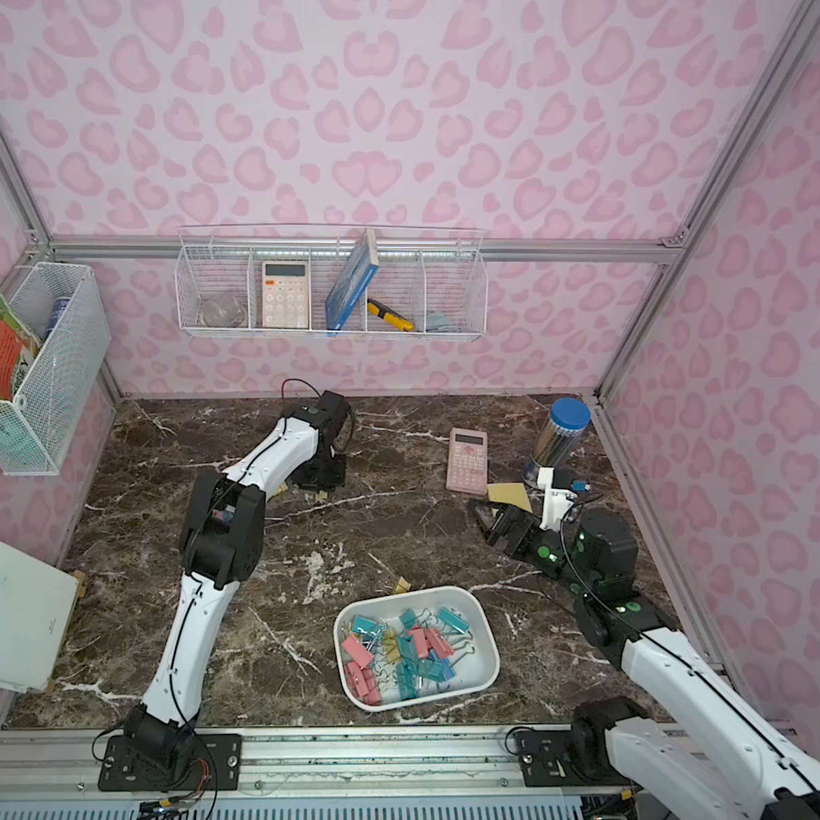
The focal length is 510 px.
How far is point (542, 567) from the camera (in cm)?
69.8
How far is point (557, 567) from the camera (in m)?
0.689
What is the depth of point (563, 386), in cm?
127.1
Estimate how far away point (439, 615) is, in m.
0.876
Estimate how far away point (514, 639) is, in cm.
86.4
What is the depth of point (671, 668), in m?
0.527
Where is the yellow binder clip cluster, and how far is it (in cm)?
(391, 646), 84.5 cm
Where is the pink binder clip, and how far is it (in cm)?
(361, 676), 80.4 cm
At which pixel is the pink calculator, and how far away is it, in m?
(466, 447), 1.112 m
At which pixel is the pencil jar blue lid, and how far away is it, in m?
(565, 413), 0.923 m
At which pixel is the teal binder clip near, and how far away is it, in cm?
(364, 627), 85.1 cm
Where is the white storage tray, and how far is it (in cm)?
(462, 599), 85.2 cm
